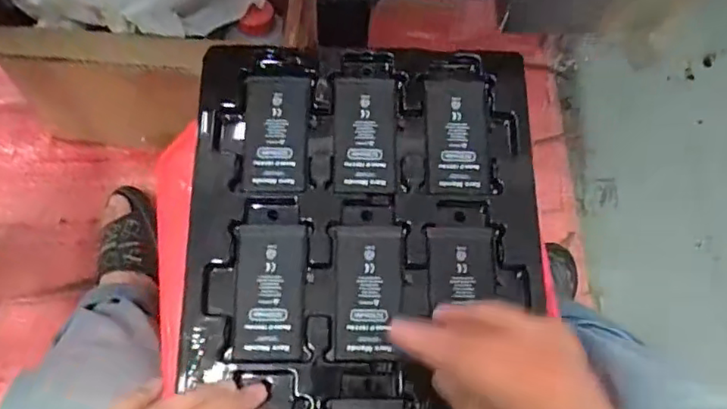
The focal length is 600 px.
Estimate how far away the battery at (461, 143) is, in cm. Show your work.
Opposite edges: (454, 79), (461, 193)
Physical size ≈ 7.9 cm
Size in the image = √((461 - 454)² + (193 - 79)²) = 114 px
Depth = focal length × physical size / size in the image = 600 × 7.9 / 114 = 41.6 cm
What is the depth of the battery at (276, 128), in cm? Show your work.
Opposite edges: (278, 76), (273, 192)
Physical size ≈ 7.8 cm
Size in the image = √((278 - 273)² + (192 - 76)²) = 116 px
Depth = focal length × physical size / size in the image = 600 × 7.8 / 116 = 40.3 cm
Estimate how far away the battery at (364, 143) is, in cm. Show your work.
Opposite edges: (364, 77), (364, 192)
Physical size ≈ 7.8 cm
Size in the image = 192 - 77 = 115 px
Depth = focal length × physical size / size in the image = 600 × 7.8 / 115 = 40.7 cm
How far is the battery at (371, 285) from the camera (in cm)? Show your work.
Opposite edges: (367, 226), (367, 360)
Physical size ≈ 8.5 cm
Size in the image = 360 - 226 = 134 px
Depth = focal length × physical size / size in the image = 600 × 8.5 / 134 = 38.1 cm
